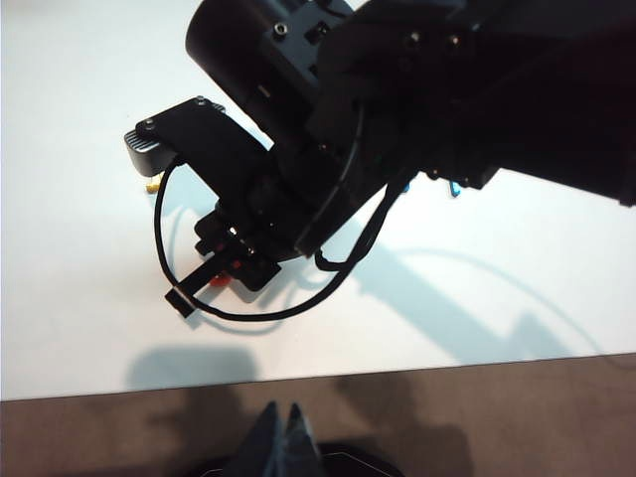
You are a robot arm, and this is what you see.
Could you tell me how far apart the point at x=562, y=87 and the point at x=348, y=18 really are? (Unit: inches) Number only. 2.9
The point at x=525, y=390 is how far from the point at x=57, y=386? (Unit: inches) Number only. 41.0
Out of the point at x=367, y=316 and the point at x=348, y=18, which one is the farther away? point at x=367, y=316
